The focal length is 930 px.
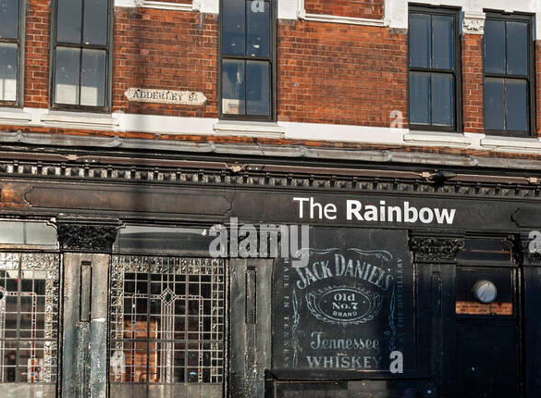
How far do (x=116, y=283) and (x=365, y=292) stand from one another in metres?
4.15

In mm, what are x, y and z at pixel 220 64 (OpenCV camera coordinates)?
(-835, -2227, 15839)

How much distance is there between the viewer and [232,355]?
14.9m

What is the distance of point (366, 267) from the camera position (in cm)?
1572

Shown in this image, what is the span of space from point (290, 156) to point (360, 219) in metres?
1.62

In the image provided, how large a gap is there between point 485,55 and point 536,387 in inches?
233

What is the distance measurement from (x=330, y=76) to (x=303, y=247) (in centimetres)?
299

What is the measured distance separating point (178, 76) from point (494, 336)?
6.98 metres

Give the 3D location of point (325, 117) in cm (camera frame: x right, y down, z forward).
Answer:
(92, -137, 1598)

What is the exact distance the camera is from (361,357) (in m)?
15.4

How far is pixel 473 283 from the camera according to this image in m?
16.2

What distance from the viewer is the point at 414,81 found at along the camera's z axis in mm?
16703

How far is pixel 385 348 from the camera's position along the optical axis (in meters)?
15.6

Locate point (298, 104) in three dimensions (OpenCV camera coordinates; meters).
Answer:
(0.46, -1.58, 15.92)

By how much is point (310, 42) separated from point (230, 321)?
16.3ft

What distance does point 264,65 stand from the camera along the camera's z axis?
16.1 m

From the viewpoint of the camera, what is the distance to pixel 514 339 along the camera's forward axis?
53.2ft

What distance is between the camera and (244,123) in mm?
15554
